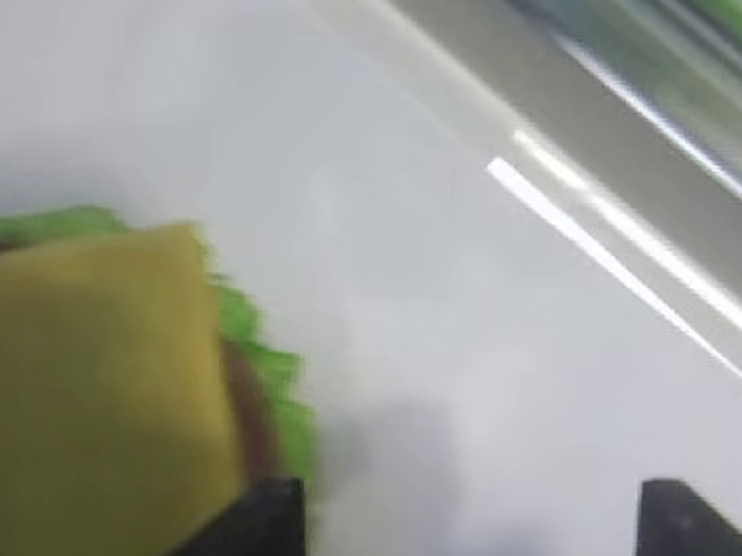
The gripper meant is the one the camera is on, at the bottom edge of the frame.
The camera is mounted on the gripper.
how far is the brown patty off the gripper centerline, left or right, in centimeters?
left by 3.5
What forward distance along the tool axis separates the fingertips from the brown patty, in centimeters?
3.6
